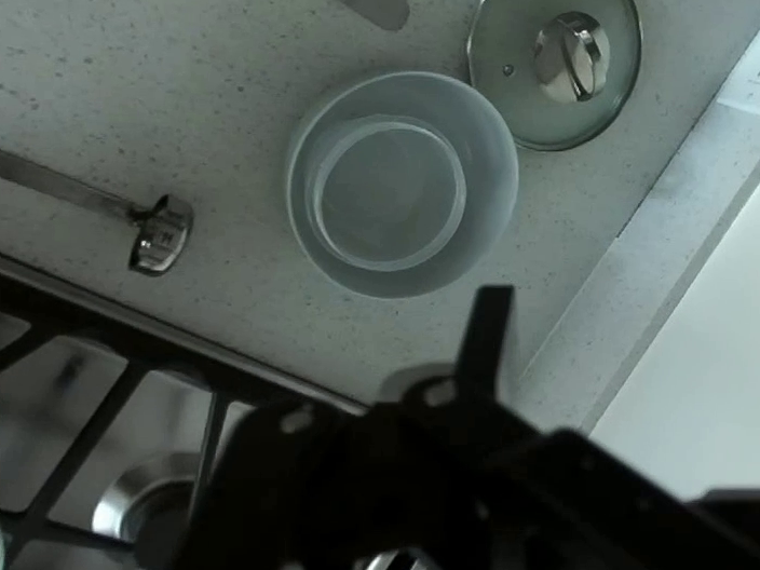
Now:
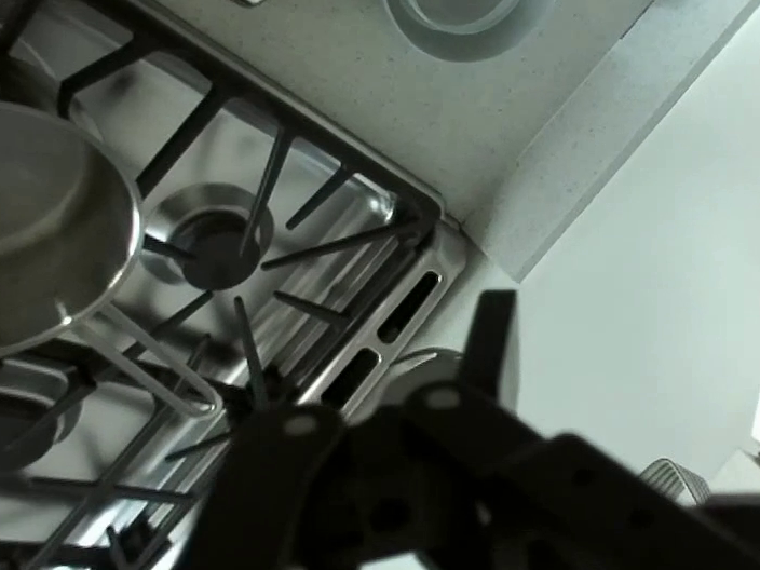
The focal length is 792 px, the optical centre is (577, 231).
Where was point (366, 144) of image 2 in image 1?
[333, 392]
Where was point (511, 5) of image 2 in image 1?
[451, 231]
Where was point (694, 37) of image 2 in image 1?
[691, 227]
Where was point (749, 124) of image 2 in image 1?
[757, 320]
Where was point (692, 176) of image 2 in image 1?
[700, 387]
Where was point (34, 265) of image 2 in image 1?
out of view
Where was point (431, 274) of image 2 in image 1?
hidden
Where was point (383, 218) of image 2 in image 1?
hidden
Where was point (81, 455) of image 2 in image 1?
out of view
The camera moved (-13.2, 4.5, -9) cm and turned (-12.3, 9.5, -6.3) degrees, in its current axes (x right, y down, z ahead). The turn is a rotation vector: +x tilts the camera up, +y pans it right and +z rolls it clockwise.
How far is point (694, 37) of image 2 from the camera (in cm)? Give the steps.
Same point in image 1: (691, 227)
Lens distortion: small
Corrected for the turn = (691, 227) rotated by (12.3, -9.5, 6.3) degrees = (569, 61)
Shift in x = 569 - 694 = -125 px
Pixels from centre = 569 - 577 = -8 px
Depth = (focal length · move right - pixels from centre · move ahead) / shift = (792 · (-13.2) - (-8) · (-9)) / (-125) = (-10454.4 - 72) / (-125) = -10526.4 / (-125) = 84.2 cm
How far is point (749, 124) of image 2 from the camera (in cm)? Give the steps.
Same point in image 1: (757, 320)
Lens distortion: small
Corrected for the turn = (757, 320) rotated by (12.3, -9.5, 6.3) degrees = (621, 161)
Shift in x = 621 - 749 = -128 px
Pixels from centre = 621 - 577 = 44 px
Depth = (focal length · move right - pixels from centre · move ahead) / shift = (792 · (-13.2) - 44 · (-9)) / (-128) = (-10454.4 - (-396)) / (-128) = -10058.4 / (-128) = 78.6 cm
